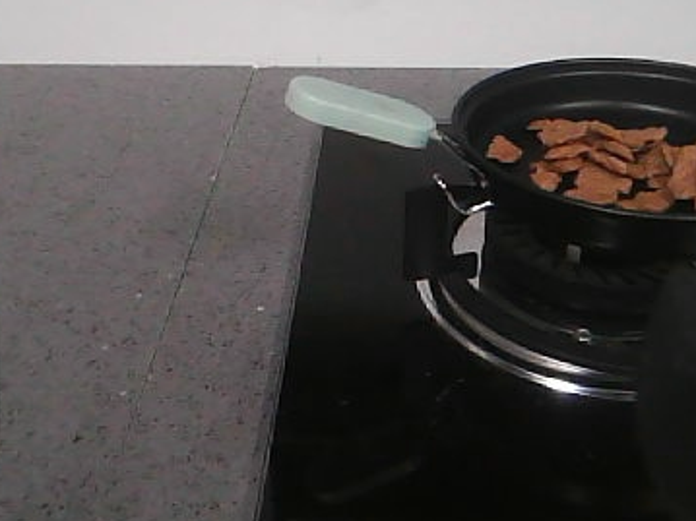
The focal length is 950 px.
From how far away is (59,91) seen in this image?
2.231 feet

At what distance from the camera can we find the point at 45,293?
0.483 metres

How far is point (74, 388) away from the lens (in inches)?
16.78

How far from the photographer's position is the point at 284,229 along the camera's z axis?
0.530 metres

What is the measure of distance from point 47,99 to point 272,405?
35.9 cm

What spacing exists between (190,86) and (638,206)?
1.252ft

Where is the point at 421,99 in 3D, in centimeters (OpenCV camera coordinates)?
(5.2, -11.4, 66.4)

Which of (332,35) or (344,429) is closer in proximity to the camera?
(344,429)

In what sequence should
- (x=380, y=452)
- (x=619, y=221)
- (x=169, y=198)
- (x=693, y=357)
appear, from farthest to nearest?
(x=169, y=198) > (x=380, y=452) > (x=619, y=221) > (x=693, y=357)

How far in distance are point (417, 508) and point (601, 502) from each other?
0.068 metres

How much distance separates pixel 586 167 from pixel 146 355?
0.713 ft

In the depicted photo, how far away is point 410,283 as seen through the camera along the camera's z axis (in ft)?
1.576

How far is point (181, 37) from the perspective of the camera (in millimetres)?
702

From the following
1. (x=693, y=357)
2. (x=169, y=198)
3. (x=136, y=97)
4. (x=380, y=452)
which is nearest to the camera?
(x=693, y=357)

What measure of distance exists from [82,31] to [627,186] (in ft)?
1.485

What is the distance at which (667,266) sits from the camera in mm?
395

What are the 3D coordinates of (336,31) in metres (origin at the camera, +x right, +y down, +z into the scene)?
(-0.009, -0.170, 0.695)

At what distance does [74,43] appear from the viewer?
709 millimetres

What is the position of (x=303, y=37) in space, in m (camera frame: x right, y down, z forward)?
(-0.033, -0.167, 0.699)

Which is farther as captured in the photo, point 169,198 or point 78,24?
point 78,24

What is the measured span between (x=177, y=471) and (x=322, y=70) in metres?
0.395

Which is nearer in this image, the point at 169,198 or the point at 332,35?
the point at 169,198

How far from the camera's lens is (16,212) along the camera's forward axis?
547mm
